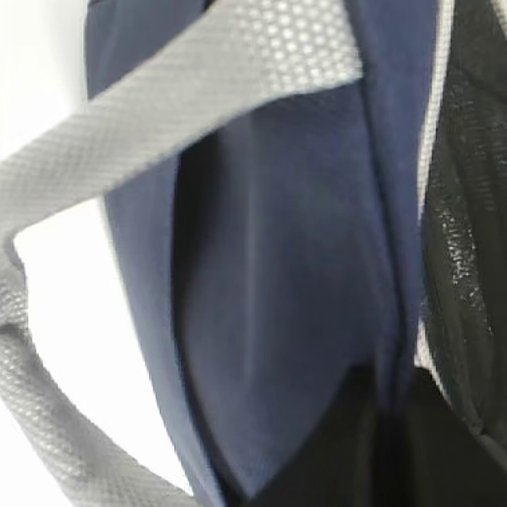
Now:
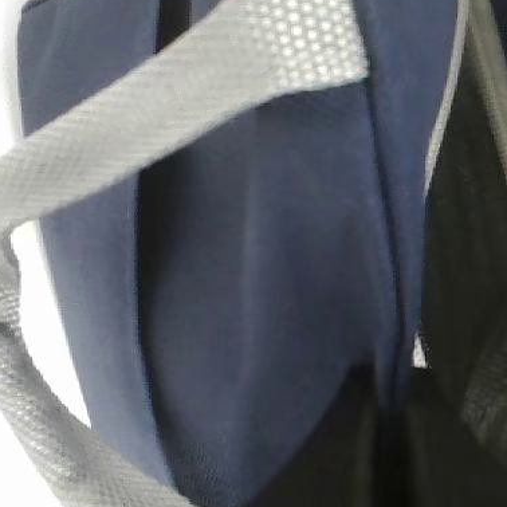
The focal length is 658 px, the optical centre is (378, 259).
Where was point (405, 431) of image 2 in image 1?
on the gripper
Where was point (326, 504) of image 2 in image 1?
on the gripper
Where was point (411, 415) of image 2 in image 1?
on the gripper
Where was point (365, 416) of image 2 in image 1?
on the gripper
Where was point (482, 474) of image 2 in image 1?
on the gripper
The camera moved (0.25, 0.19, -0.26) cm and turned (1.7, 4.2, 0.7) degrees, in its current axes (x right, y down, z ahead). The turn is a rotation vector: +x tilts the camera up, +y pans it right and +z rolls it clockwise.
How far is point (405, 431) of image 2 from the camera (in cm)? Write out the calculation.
Same point in image 1: it moves with the camera, so can't triangulate
Depth ~ 9.6 cm
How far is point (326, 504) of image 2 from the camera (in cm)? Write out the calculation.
Same point in image 1: it moves with the camera, so can't triangulate
Depth ~ 7.3 cm
